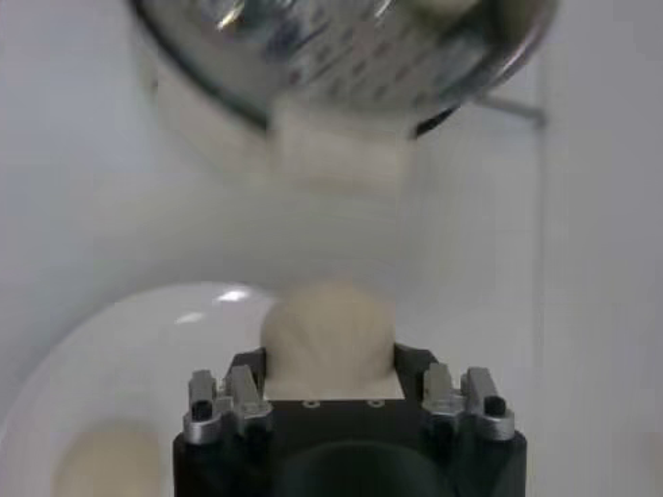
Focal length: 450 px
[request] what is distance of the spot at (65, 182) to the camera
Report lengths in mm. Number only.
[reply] 357
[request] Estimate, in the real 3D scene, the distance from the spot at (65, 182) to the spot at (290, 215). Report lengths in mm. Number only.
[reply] 193
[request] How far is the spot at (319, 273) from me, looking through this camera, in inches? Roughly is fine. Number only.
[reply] 17
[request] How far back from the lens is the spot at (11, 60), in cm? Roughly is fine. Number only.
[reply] 35
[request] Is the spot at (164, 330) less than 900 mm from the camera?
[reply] Yes.
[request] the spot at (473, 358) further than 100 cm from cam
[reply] No.
